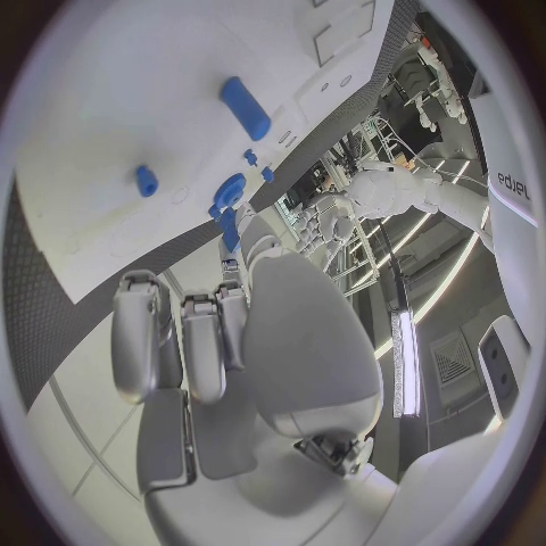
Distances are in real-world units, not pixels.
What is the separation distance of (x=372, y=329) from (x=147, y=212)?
3144mm

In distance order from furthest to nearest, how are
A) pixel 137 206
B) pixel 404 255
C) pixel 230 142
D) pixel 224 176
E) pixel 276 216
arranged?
pixel 404 255 > pixel 276 216 > pixel 224 176 > pixel 230 142 > pixel 137 206

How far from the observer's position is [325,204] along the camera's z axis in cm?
30.1

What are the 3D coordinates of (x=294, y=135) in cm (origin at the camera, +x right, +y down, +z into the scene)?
(4.5, -19.2, 22.6)

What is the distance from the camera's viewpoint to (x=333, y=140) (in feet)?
1.531

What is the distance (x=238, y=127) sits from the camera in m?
0.134

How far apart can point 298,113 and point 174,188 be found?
185 mm

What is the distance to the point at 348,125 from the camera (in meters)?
0.396

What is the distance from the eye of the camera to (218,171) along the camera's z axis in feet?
0.597

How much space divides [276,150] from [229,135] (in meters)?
0.139

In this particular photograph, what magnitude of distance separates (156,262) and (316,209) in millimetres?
335

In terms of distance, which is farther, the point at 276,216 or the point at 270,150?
the point at 276,216

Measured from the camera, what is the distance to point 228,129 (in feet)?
0.407

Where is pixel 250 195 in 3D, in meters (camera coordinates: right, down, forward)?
(-0.045, -0.163, 0.378)

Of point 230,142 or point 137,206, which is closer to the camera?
point 137,206

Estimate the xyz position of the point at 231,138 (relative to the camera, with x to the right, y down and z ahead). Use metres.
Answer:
(-0.040, -0.119, 0.142)

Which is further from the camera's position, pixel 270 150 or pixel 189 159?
pixel 270 150

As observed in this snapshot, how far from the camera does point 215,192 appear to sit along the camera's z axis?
0.747ft

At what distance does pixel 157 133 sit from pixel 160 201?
0.254 ft

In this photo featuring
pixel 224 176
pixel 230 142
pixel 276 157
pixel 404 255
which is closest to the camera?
pixel 230 142

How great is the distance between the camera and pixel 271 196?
1.904 ft

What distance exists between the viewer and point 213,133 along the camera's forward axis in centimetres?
11.5

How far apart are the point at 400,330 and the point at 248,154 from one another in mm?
782
